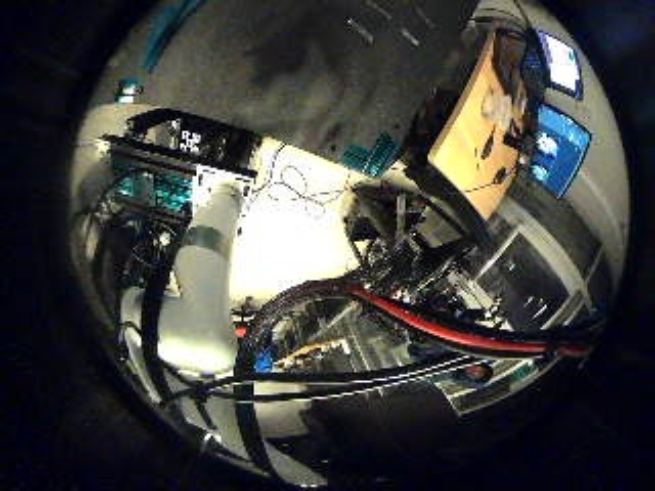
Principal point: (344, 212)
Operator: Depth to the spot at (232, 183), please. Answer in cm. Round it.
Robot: 27 cm
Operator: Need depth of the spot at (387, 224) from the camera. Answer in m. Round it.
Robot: 0.87 m
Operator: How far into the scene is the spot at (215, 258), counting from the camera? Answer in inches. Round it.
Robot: 6 in
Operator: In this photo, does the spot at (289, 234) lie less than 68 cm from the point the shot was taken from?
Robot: no
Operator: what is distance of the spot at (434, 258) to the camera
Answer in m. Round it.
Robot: 0.71 m
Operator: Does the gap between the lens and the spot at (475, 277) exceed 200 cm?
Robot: no
